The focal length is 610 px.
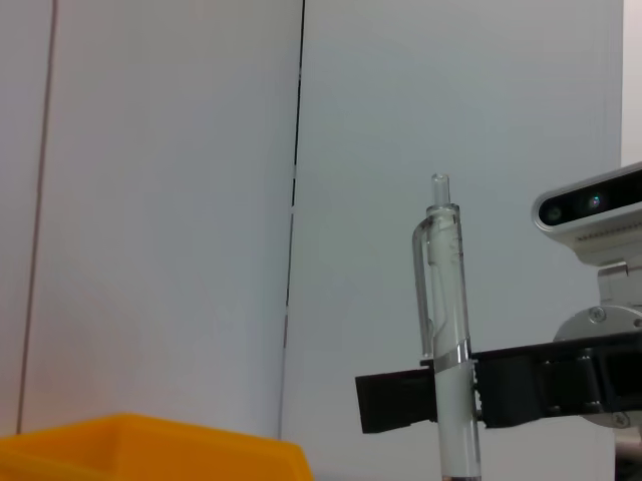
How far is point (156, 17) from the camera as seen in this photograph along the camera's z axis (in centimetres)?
56.8

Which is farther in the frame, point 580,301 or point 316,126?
point 316,126

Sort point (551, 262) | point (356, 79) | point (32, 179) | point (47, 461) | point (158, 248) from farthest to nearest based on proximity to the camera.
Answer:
1. point (356, 79)
2. point (551, 262)
3. point (158, 248)
4. point (32, 179)
5. point (47, 461)

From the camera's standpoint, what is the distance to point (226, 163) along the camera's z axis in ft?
2.22

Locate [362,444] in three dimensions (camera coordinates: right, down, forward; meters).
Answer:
(0.060, 0.250, 0.759)

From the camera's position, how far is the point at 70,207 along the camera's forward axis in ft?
1.62

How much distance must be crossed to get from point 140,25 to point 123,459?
0.38 meters

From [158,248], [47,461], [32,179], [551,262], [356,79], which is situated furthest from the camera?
[356,79]

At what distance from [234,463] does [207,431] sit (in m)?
0.04

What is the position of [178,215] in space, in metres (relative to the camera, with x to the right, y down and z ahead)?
(-0.135, -0.027, 0.609)

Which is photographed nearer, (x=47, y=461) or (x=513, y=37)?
(x=47, y=461)

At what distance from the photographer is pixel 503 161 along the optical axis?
0.71 meters

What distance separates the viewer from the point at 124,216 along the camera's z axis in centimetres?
54.6

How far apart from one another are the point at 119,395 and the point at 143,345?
4.9cm

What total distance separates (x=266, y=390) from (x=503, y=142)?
41.7cm

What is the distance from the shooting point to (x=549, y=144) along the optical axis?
0.69m

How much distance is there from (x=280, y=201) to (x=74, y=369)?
0.36 meters

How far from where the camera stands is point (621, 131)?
2.179ft

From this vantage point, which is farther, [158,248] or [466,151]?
[466,151]

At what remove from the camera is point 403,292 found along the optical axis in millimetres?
749

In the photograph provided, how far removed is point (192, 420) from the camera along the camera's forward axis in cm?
64.4

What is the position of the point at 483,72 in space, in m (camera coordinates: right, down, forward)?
(0.198, -0.200, 0.722)

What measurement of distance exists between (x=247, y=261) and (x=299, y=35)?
1.039 ft
